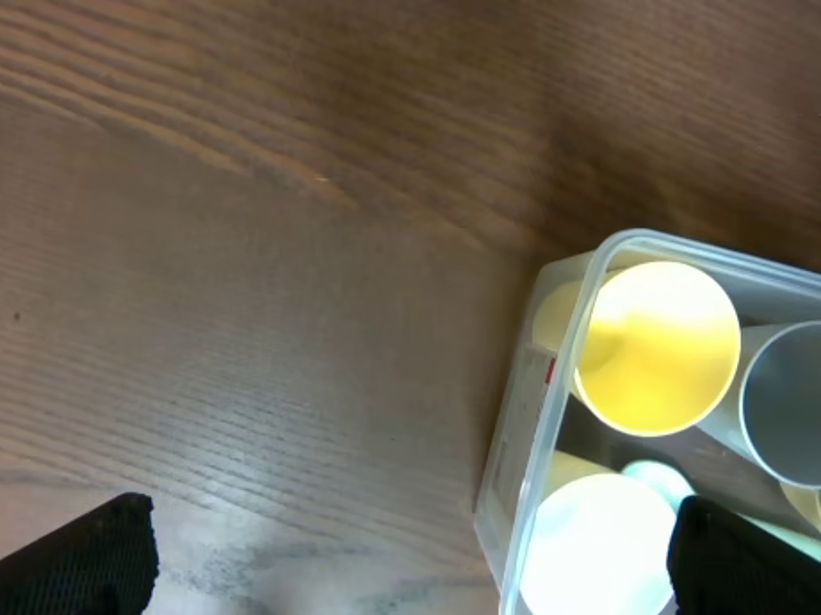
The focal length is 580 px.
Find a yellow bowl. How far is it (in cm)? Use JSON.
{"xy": [656, 371], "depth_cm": 28.6}
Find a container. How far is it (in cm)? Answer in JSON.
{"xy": [782, 295], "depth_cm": 25.6}
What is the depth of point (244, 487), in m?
0.318
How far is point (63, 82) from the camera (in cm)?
29.2
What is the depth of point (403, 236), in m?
0.320
